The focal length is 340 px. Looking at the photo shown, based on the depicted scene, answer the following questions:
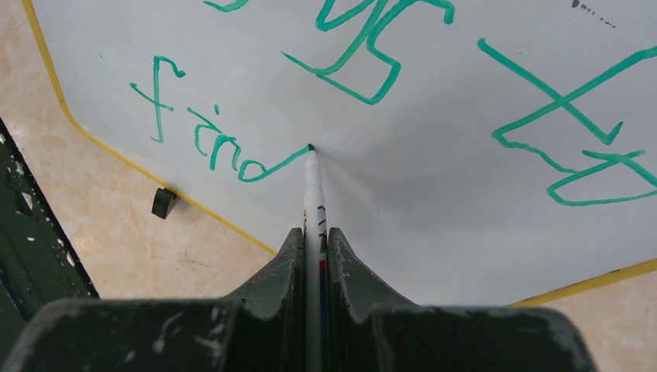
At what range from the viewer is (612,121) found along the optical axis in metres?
0.12

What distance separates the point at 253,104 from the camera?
0.18 m

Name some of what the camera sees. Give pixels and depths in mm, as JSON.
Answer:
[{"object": "marker", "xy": [313, 194], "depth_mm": 152}]

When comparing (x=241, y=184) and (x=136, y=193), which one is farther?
(x=136, y=193)

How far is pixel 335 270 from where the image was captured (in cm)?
9.1

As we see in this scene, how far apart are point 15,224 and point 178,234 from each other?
0.15 metres

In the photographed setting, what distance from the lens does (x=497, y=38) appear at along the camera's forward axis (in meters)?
0.11

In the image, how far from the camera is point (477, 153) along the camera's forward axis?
14.5 cm

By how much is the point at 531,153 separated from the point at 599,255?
0.07 m

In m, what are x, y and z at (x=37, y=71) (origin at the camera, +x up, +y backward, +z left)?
(0.105, -0.297, 0.261)

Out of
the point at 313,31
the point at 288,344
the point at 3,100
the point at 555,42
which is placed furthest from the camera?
the point at 3,100

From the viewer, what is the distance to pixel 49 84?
298 mm

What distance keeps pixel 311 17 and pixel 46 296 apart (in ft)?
1.17

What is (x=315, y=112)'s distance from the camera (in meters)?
0.17

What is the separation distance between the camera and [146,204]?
1.013 ft

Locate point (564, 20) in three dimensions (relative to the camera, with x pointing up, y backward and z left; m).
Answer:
(0.051, -0.101, -0.072)

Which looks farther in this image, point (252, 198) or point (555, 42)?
point (252, 198)

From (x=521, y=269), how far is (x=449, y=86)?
0.382 feet
